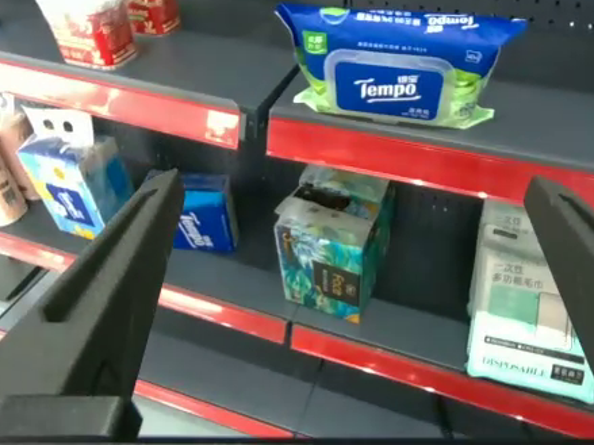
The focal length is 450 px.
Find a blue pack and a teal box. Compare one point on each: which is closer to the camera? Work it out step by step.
Blue pack: at (395, 65), depth ≈ 36.5 cm
Teal box: at (79, 176), depth ≈ 68.5 cm
Compare the depths: 36.5 < 68.5
Closer to the camera: blue pack
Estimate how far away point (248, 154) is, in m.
0.848
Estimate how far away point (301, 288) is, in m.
0.669
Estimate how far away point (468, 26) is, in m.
0.347
